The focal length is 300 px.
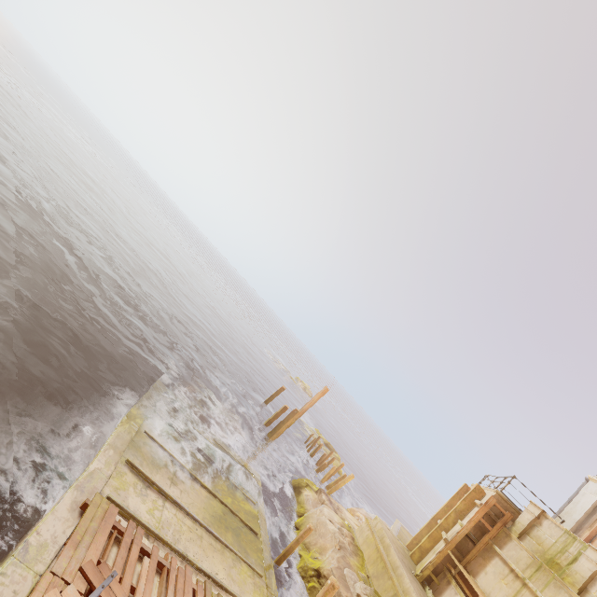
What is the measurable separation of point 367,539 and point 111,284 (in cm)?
2114

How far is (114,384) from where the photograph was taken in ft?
40.7

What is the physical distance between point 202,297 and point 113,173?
5507 centimetres

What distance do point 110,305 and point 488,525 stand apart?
71.5 feet

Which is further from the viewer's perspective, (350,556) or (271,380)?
(271,380)

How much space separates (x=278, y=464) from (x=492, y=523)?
1270 cm

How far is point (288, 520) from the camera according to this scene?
14.9 meters

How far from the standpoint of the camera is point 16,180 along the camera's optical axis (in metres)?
20.2

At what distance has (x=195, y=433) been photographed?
1315 centimetres

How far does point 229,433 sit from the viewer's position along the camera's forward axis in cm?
1653

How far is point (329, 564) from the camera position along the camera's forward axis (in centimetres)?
1155

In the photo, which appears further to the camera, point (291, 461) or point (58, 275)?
point (291, 461)

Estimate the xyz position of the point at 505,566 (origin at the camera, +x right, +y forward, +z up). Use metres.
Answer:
(7.82, 11.30, -10.15)

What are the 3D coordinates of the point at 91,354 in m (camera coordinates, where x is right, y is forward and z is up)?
(-8.77, 12.67, -2.40)

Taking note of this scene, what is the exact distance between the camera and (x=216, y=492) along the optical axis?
36.0 feet

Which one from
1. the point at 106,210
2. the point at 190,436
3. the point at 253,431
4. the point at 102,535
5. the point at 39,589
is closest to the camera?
the point at 39,589

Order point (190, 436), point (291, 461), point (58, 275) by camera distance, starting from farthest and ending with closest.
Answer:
point (291, 461) > point (58, 275) > point (190, 436)

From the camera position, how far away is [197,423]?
13992mm

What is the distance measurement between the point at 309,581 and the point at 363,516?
8820 mm

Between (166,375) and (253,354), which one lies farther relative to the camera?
(253,354)

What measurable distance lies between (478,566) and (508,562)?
128cm

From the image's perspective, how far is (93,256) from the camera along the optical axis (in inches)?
846

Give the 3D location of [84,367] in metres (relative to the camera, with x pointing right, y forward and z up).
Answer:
(-8.39, 11.70, -2.69)
